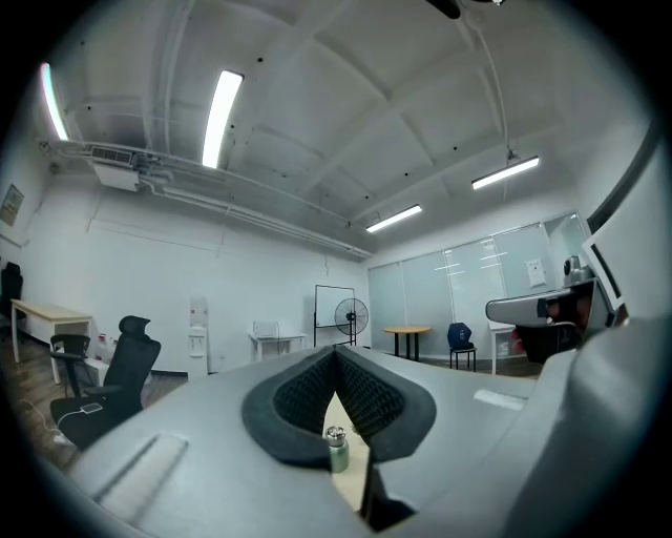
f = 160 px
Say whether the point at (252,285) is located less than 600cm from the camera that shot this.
Yes
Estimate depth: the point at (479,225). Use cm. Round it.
253cm
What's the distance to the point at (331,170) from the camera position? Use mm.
2754mm
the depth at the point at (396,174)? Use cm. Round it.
279cm
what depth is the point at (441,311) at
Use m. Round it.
2.89m
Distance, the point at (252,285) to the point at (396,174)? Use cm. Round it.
346cm
